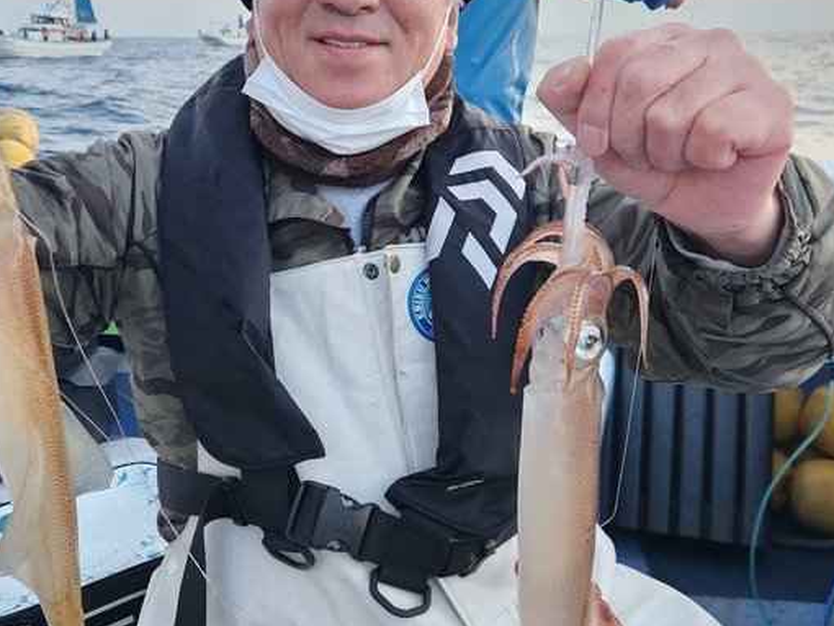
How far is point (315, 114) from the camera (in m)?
0.672
